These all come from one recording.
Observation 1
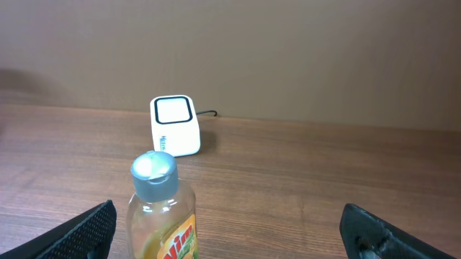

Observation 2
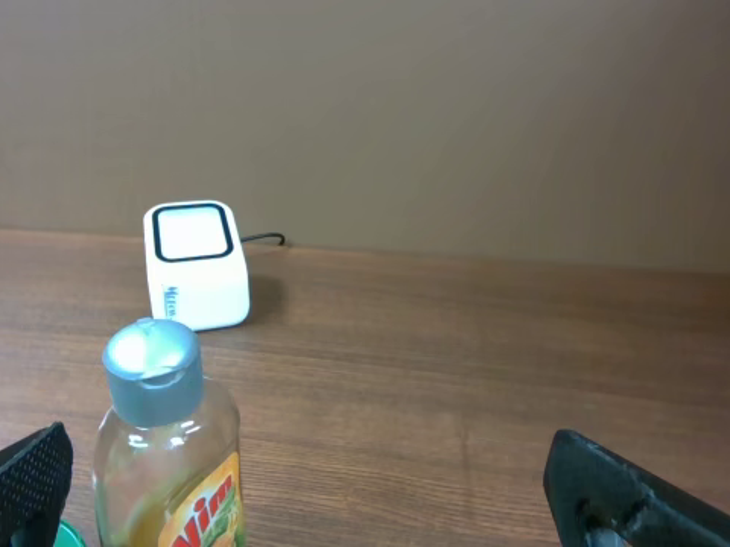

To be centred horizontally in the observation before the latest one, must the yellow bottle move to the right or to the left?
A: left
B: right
B
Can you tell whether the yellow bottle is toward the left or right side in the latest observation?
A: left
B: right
A
